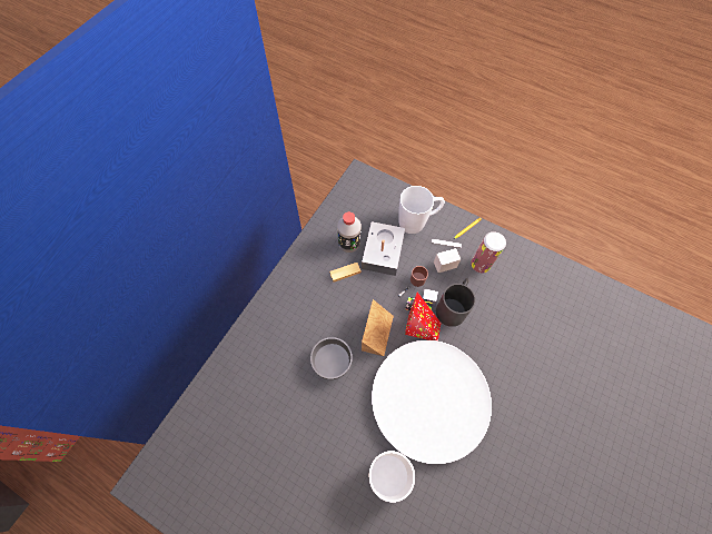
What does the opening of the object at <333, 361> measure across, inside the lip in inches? 4in
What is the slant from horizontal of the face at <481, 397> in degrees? 24°
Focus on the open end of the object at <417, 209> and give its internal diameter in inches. 3in
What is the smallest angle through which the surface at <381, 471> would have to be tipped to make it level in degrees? 0°
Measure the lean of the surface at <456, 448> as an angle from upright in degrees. 66°
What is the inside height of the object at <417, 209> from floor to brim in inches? 4in
